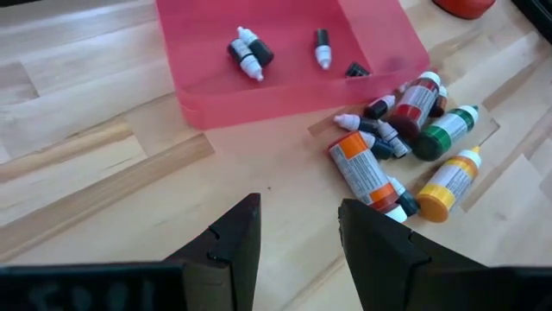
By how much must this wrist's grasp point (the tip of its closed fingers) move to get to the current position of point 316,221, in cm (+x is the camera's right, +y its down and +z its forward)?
(2.5, 3.9, 14.9)

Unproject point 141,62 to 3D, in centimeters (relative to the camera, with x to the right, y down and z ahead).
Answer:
(-13.0, -9.1, 26.5)

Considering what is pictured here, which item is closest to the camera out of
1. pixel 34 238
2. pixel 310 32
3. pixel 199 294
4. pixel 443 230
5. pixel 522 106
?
pixel 199 294

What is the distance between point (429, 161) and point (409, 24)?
15.2cm

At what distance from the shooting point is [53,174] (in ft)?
0.698

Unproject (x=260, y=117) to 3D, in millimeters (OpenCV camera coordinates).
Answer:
(-18, -40, 274)

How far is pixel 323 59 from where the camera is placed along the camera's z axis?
0.319 m

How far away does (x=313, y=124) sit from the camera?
295mm

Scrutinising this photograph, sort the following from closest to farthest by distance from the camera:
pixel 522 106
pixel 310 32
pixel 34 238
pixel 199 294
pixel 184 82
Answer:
1. pixel 199 294
2. pixel 34 238
3. pixel 184 82
4. pixel 310 32
5. pixel 522 106

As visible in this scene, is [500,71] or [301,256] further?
[500,71]

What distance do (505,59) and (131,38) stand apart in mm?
540

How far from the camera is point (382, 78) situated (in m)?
0.283

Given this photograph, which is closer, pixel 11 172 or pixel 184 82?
pixel 11 172

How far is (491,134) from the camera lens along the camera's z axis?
0.372m

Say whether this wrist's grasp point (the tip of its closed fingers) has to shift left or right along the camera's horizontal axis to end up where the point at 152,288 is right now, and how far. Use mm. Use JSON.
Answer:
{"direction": "left", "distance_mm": 26}

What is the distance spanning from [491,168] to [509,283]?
0.390 metres

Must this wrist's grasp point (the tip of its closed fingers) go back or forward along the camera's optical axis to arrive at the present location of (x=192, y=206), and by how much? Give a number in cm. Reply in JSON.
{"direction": "forward", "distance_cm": 12.3}

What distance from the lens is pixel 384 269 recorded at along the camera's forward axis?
71 millimetres

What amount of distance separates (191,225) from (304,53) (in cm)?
22.7

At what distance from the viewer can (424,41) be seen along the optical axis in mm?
399

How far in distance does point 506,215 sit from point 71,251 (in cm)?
44.0

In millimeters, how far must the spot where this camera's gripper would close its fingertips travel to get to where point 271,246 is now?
142

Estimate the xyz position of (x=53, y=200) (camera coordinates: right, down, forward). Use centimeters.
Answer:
(-16.9, 3.2, 20.7)

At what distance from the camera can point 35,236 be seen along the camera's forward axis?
197mm

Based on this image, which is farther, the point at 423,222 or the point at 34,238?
the point at 423,222

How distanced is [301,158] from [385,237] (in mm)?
206

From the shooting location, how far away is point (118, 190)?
22.1 cm
